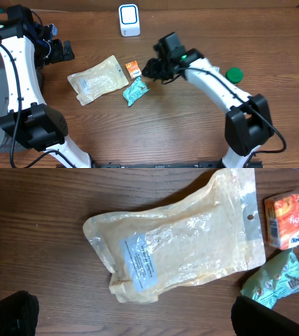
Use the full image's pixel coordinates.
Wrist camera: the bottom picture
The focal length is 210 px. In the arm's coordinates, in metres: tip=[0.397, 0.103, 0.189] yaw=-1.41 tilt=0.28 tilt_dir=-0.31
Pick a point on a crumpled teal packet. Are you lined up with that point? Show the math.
Crumpled teal packet: at (275, 282)
Where the gripper would land: (114, 229)
Error right in the picture ≈ 0.230 m
Error up in the picture ≈ -0.080 m
Picture right, in the arm's axes = (cos(yaw), sin(yaw)) = (cos(-1.41), sin(-1.41)) = (0.160, -0.987)
Picture up, in the arm's axes = (-sin(yaw), cos(yaw)) = (0.987, 0.160)
Move = error right × picture right + error up × picture up = 0.230 × (0.160, -0.987) + (-0.080) × (0.987, 0.160) = (-0.042, -0.240) m
Target = tip + move = (0.397, 0.103) + (-0.042, -0.240) = (0.355, -0.137) m
Distance to move = √((-0.042)² + (-0.240)²) = 0.244 m
Lined up (within 0.02 m)? 0.244 ≥ 0.02, so no
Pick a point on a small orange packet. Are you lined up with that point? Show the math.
Small orange packet: at (290, 220)
Where the gripper would land: (114, 229)
Error right in the picture ≈ 0.241 m
Error up in the picture ≈ 0.010 m
Picture right, in the arm's axes = (cos(yaw), sin(yaw)) = (cos(-1.41), sin(-1.41)) = (0.160, -0.987)
Picture up, in the arm's axes = (-sin(yaw), cos(yaw)) = (0.987, 0.160)
Move = error right × picture right + error up × picture up = 0.241 × (0.160, -0.987) + 0.010 × (0.987, 0.160) = (0.048, -0.236) m
Target = tip + move = (0.397, 0.103) + (0.048, -0.236) = (0.445, -0.133) m
Distance to move = √(0.048² + (-0.236)²) = 0.241 m
Lined up (within 0.02 m)? 0.241 ≥ 0.02, so no
